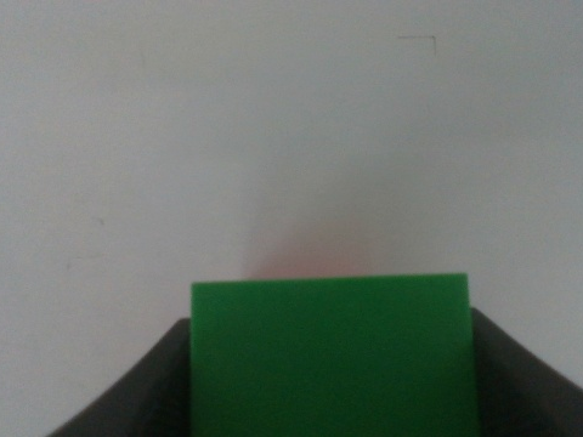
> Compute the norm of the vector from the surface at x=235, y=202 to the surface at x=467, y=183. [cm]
around 8.9 centimeters
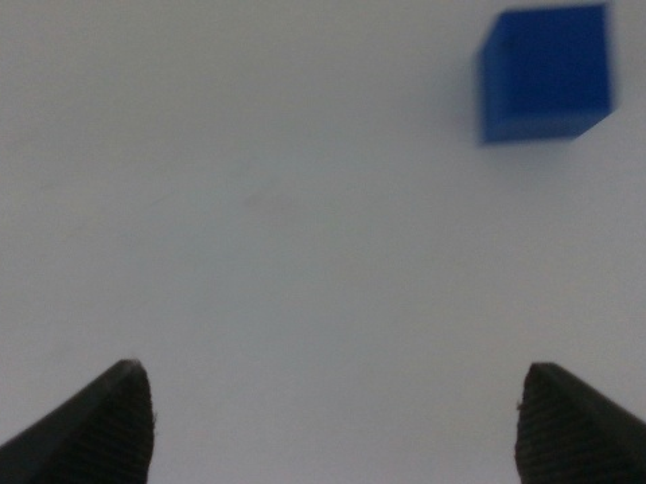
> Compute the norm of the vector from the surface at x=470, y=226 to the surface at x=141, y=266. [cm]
around 18.2 centimeters
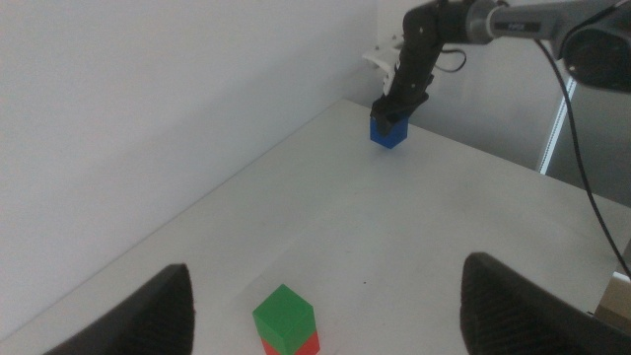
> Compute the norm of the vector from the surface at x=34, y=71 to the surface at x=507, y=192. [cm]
around 70.7 centimeters
